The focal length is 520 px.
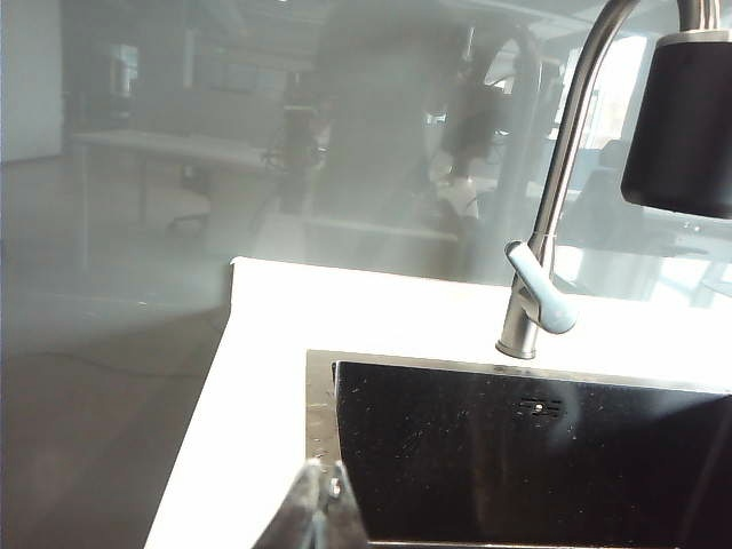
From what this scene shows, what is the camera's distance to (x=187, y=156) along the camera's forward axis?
0.561 metres

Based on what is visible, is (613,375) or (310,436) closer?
(310,436)

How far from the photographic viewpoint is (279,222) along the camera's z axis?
0.599m

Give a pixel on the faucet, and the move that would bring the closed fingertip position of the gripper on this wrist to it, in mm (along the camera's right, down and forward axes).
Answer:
(548, 217), offset (198, -101, 474)

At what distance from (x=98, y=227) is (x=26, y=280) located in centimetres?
9.9

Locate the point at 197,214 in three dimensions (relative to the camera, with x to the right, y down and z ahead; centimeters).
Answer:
(-19.9, -6.8, 58.0)

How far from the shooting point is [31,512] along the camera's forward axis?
644 millimetres

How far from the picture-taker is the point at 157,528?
10.80 inches

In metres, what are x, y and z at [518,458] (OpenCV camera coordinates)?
(0.150, 0.191, 0.546)

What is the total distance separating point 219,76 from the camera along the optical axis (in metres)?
0.543

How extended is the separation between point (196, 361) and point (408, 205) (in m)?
0.317

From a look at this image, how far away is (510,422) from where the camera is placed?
0.534 metres

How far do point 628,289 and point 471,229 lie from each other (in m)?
0.241

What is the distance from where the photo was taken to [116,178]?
555 mm

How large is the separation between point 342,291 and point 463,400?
19.6 centimetres

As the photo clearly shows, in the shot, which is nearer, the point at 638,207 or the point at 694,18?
the point at 694,18

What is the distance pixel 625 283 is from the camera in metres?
0.696

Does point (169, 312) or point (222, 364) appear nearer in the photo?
point (222, 364)
